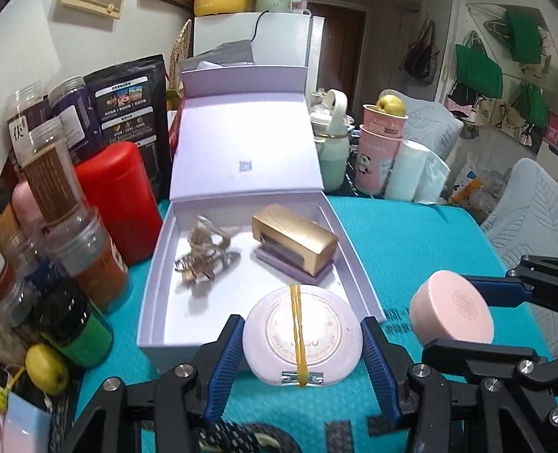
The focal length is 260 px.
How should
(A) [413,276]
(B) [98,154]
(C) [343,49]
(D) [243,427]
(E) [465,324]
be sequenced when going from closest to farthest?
(E) [465,324] < (D) [243,427] < (B) [98,154] < (A) [413,276] < (C) [343,49]

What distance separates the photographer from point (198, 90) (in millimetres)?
412

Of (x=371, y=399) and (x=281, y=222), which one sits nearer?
(x=371, y=399)

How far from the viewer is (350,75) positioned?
123.31 inches

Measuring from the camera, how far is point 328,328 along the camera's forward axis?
0.353 ft

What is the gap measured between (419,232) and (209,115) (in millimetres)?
411

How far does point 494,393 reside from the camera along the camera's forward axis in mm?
45

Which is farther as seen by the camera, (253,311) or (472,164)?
(472,164)

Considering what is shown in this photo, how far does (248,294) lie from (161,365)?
0.130 meters

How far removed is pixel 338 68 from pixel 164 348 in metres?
3.900

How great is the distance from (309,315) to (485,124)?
2.348 meters

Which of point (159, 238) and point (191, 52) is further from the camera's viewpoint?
point (191, 52)

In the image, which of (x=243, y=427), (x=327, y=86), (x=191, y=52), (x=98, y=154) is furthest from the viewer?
(x=327, y=86)

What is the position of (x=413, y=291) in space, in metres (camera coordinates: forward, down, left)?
(0.296, 0.083, -0.177)

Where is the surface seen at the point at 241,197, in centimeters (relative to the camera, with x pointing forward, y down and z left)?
(35.7, -4.1, 5.2)

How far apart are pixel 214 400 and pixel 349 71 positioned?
3.931m

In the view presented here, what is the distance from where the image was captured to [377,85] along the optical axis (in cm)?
260.7

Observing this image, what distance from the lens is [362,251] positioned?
1.165 feet

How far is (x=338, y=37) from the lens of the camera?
9.339 feet

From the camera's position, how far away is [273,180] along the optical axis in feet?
1.200

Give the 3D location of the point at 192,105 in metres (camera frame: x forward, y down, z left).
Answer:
(0.411, -0.223, 0.159)

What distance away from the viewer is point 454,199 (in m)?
1.727

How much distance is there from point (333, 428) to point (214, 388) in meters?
0.174
